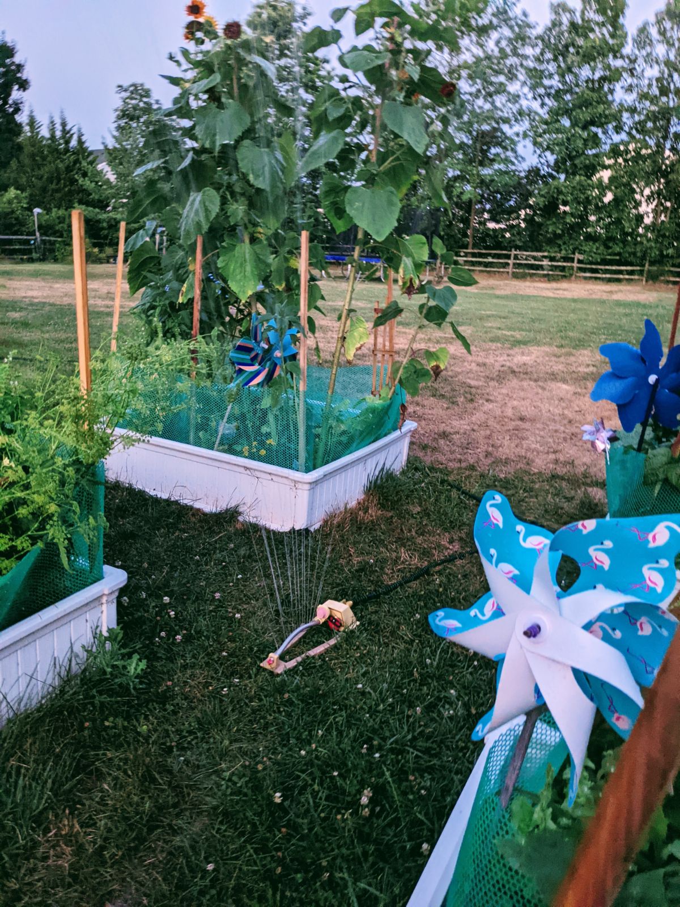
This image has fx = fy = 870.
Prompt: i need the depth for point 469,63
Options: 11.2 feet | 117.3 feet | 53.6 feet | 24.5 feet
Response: 11.2 feet

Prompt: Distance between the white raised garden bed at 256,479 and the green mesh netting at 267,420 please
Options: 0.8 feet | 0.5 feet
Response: 0.8 feet

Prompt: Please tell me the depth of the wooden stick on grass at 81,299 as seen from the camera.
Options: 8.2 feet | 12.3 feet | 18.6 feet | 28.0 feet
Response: 8.2 feet

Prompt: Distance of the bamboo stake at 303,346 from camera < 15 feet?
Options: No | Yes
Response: Yes

